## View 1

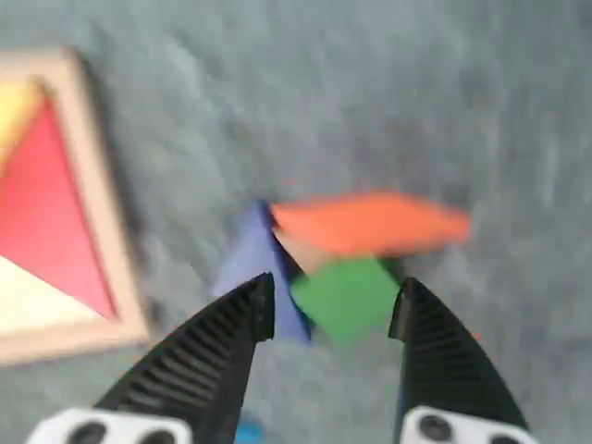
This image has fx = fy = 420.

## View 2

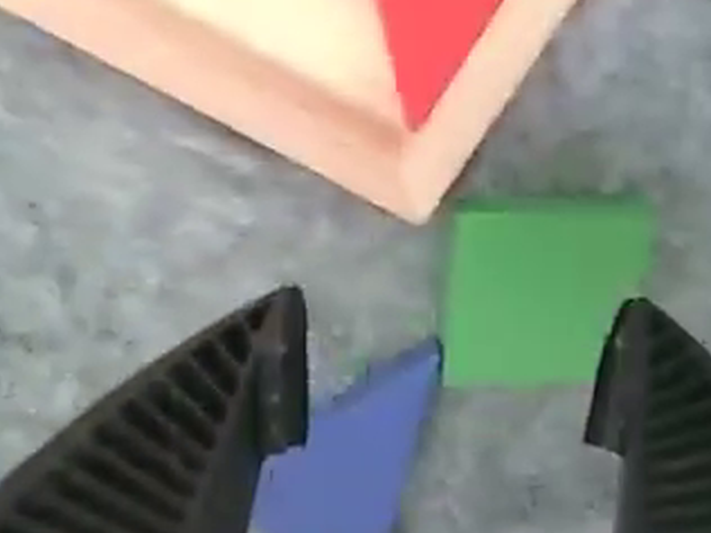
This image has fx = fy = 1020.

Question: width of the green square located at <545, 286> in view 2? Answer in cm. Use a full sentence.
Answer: To grasp the green square located at <545, 286> in view 2, the gripper must open about 3.5 cm.

